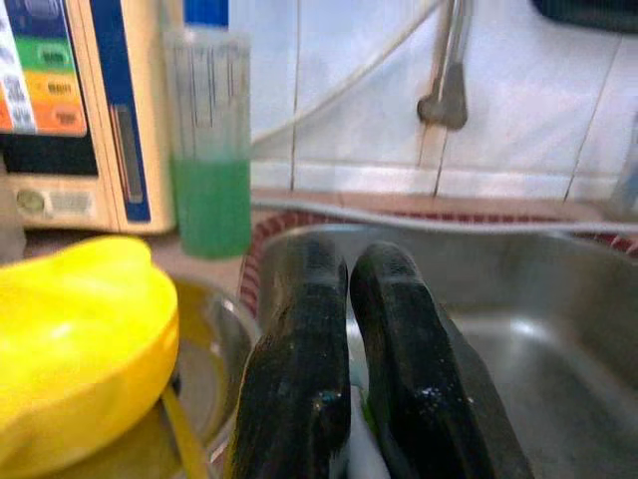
Between the spot at pixel (432, 214) and the spot at pixel (105, 225), the one lying at greater depth is the spot at pixel (432, 214).
Between the spot at pixel (149, 43) and the spot at pixel (56, 400), the object deeper in the scene is the spot at pixel (149, 43).
Comparing the spot at pixel (509, 358) and the spot at pixel (87, 155), the smaller distance from the camera belongs to the spot at pixel (87, 155).
The distance between the lens and the spot at pixel (506, 94) is 49.1 centimeters.
The distance of the spot at pixel (509, 358) from the spot at pixel (432, 214) is about 19.9 centimeters.
